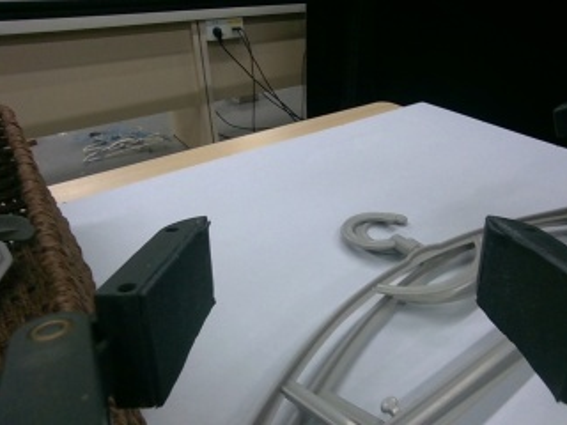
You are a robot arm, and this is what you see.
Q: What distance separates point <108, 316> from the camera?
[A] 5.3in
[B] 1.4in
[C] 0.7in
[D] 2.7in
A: D
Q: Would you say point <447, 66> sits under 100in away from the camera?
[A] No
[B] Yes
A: B
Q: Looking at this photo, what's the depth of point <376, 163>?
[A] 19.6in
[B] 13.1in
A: A
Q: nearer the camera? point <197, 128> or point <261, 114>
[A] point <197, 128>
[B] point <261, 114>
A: A
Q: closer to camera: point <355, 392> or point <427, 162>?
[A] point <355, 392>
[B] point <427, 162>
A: A
